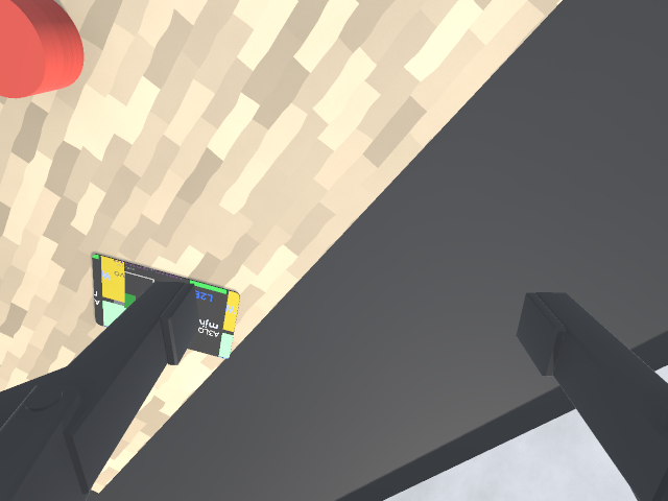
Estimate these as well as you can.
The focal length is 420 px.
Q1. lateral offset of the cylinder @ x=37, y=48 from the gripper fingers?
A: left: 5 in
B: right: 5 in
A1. A

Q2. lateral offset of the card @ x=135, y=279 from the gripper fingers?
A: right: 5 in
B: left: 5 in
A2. B

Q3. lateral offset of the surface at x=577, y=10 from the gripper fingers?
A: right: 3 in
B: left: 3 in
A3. A

